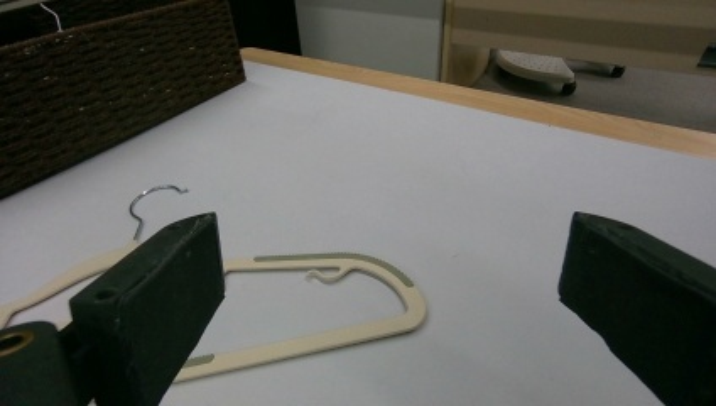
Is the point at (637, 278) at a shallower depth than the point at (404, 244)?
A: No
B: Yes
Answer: B: Yes
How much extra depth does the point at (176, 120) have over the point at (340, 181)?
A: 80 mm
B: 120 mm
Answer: B: 120 mm
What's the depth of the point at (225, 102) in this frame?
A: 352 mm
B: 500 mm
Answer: B: 500 mm
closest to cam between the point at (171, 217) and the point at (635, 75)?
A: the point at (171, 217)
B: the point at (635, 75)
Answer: A: the point at (171, 217)
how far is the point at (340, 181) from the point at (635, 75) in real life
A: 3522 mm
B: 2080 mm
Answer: B: 2080 mm
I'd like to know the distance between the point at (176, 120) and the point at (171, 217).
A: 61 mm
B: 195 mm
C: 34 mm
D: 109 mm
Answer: B: 195 mm
